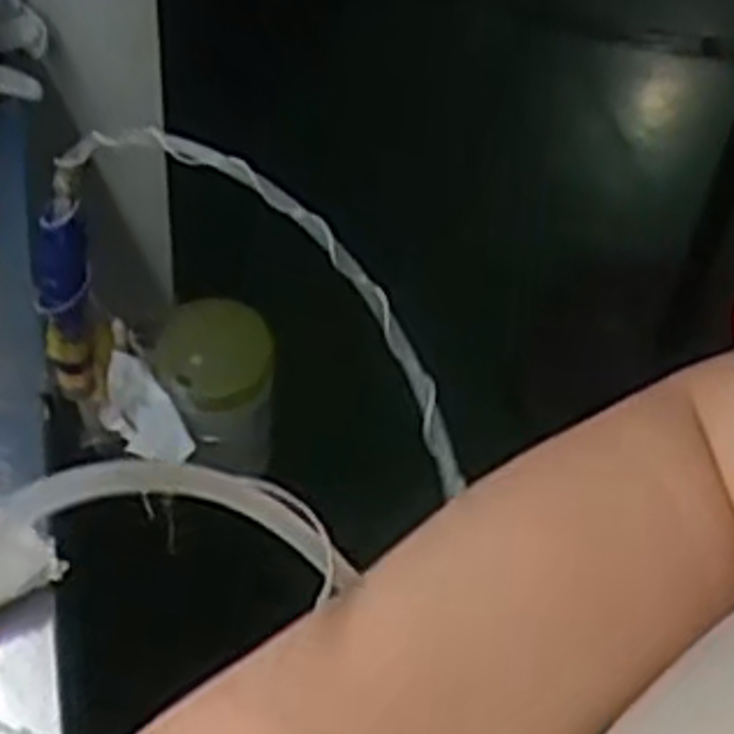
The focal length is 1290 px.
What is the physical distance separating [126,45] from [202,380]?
393 mm

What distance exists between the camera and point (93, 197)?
1214 millimetres

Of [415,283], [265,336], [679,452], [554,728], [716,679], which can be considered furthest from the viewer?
[415,283]

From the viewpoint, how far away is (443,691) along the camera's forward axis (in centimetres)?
28.8

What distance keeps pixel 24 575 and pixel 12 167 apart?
1.103ft

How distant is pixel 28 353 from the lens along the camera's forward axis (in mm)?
783

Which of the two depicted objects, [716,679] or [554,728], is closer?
[716,679]

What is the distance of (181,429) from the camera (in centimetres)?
84.1

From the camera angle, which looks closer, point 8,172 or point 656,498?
point 656,498

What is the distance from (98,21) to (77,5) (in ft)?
0.087

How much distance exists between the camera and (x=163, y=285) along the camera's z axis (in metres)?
1.274

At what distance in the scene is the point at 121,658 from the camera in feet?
2.306

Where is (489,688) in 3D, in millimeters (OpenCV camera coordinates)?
(28, 73, 296)

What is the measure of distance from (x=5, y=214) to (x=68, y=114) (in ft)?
0.805

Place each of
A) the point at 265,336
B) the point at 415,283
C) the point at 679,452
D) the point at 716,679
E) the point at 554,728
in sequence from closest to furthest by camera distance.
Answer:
1. the point at 716,679
2. the point at 554,728
3. the point at 679,452
4. the point at 265,336
5. the point at 415,283

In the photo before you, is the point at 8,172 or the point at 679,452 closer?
the point at 679,452

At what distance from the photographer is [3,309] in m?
0.820

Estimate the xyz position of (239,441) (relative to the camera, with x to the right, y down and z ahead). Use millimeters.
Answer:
(-85, 49, 867)

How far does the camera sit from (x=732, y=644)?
0.818ft

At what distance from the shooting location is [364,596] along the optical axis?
30.8 centimetres

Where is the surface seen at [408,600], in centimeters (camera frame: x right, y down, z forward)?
(1.0, 5.5, 30.7)
